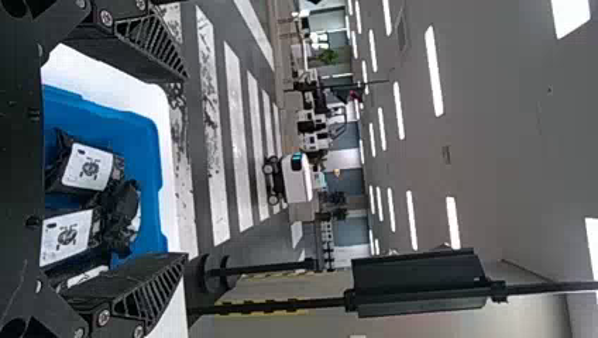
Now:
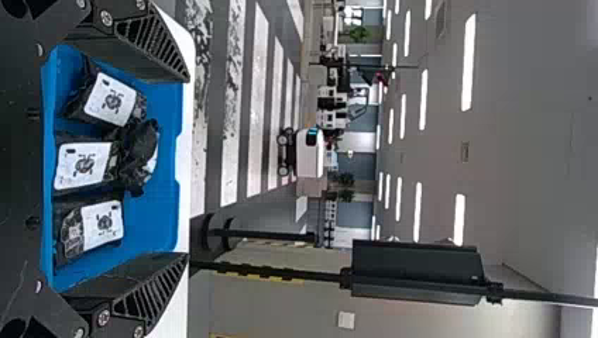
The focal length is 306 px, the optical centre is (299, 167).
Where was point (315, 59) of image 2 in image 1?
[289, 86]
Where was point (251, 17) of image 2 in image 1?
[221, 56]
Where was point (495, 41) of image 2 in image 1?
[455, 48]
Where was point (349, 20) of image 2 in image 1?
[316, 45]
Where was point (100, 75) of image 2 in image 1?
[75, 145]
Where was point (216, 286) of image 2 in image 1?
[220, 330]
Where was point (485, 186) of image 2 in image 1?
[472, 185]
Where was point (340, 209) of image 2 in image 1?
[336, 228]
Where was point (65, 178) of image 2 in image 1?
[48, 253]
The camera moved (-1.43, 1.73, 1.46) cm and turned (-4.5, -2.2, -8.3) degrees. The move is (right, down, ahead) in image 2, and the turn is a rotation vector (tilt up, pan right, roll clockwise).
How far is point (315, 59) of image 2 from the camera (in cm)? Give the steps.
In image 1: (289, 86)
Lens distortion: small
With the camera's turn undone = (289, 86) rotated by (4.5, 2.2, 8.3) degrees = (314, 60)
Disparity in x = 314 - 315 = -1 px, too small to triangulate
Depth ≈ 710.4 cm
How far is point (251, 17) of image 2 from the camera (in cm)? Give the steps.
In image 1: (221, 56)
Lens distortion: small
With the camera's turn undone = (221, 56) rotated by (4.5, 2.2, 8.3) degrees = (250, 19)
Disparity in y = 19 - 17 = 2 px, too small to triangulate
Depth ≈ 330.8 cm
